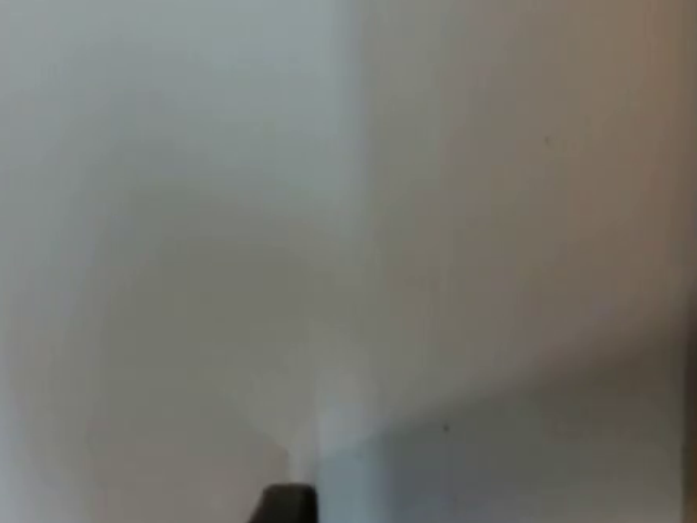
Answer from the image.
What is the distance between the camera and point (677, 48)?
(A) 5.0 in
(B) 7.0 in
(A)
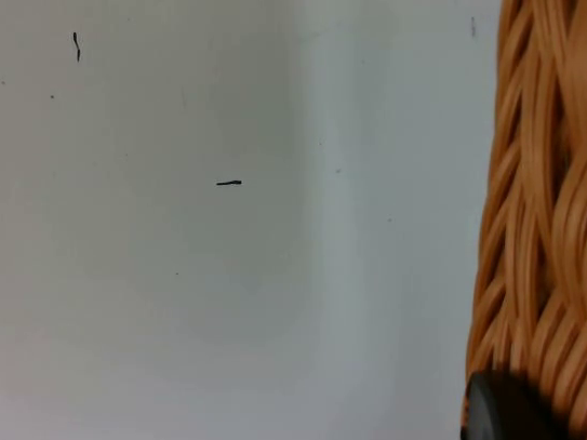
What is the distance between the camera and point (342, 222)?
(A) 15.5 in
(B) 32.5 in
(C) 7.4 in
(A)
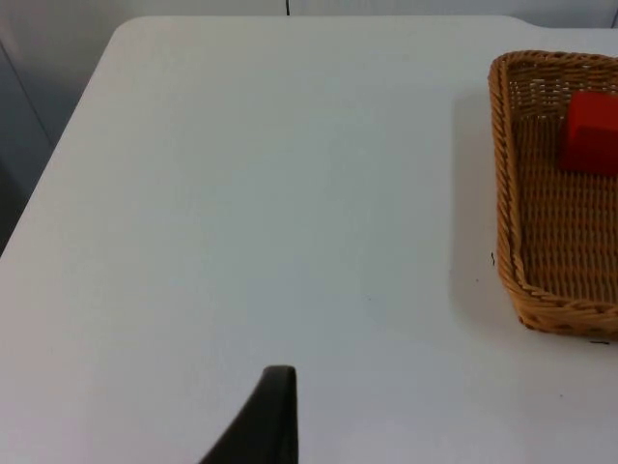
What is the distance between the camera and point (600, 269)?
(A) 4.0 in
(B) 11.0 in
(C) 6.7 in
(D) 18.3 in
(D)
